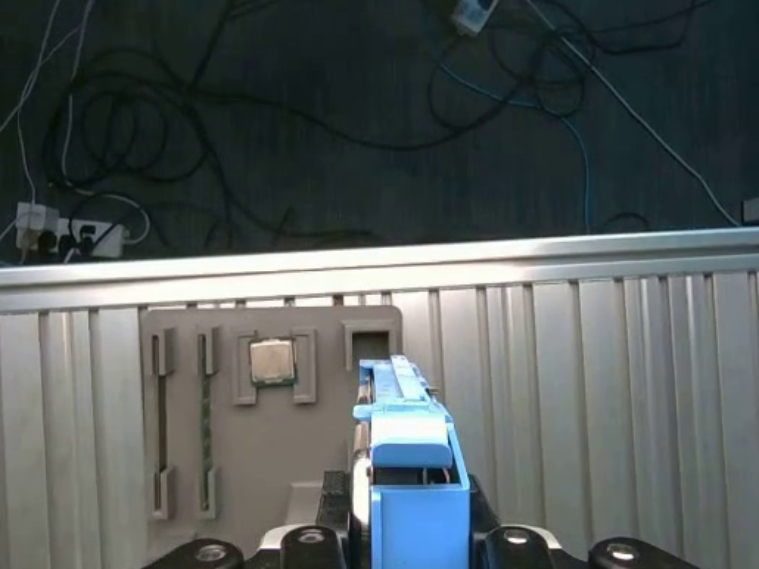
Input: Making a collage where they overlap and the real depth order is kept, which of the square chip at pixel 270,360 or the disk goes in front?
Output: the disk
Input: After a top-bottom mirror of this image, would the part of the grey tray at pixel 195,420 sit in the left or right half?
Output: left
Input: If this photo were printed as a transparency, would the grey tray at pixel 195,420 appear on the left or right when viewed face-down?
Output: right
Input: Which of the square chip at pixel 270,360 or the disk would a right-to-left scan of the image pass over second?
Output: the square chip
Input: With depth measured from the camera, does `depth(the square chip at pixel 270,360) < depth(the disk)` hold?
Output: no
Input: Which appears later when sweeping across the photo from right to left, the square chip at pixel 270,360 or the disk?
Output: the square chip
